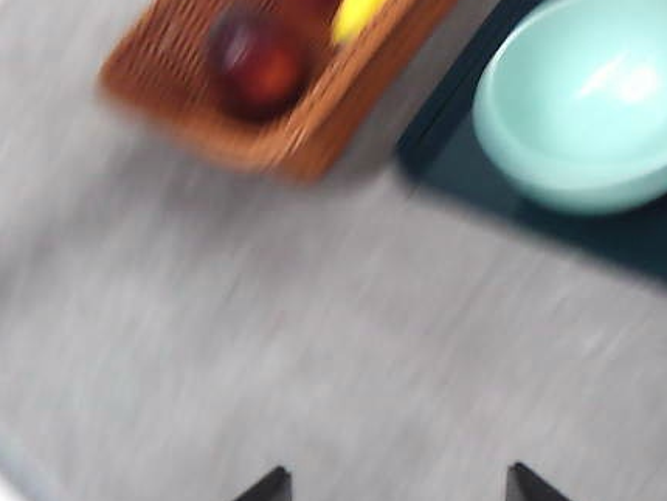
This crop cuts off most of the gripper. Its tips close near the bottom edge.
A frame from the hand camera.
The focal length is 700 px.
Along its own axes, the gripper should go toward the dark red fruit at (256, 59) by 9 cm left and 7 cm up.
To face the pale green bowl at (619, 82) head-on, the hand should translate 12 cm right and 5 cm up.
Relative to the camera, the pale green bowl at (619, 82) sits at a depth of 38 cm.
